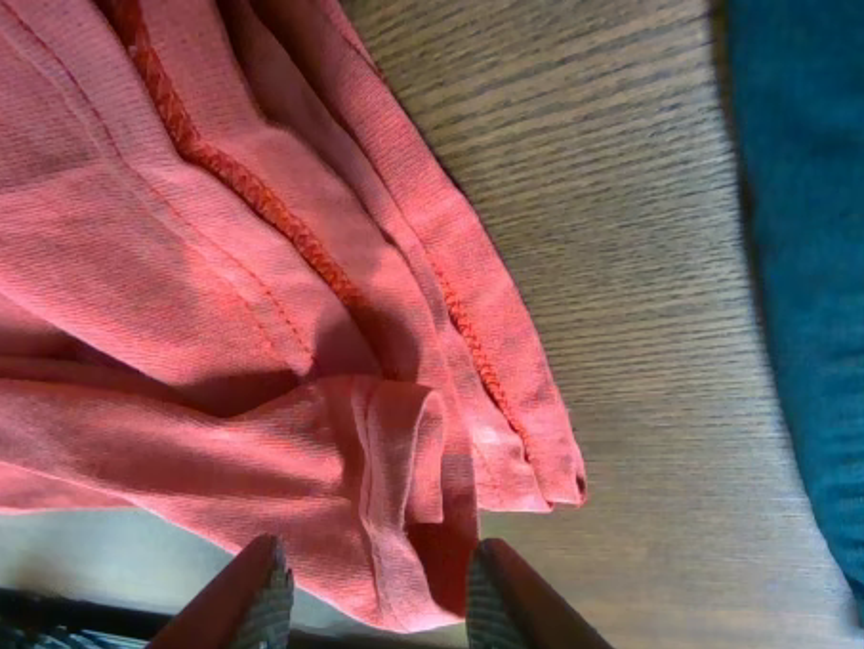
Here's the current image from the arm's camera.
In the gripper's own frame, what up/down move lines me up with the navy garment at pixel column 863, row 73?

Up 0.070 metres

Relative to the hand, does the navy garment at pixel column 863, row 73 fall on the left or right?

Right

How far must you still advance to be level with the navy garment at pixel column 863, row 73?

Around 0.010 metres

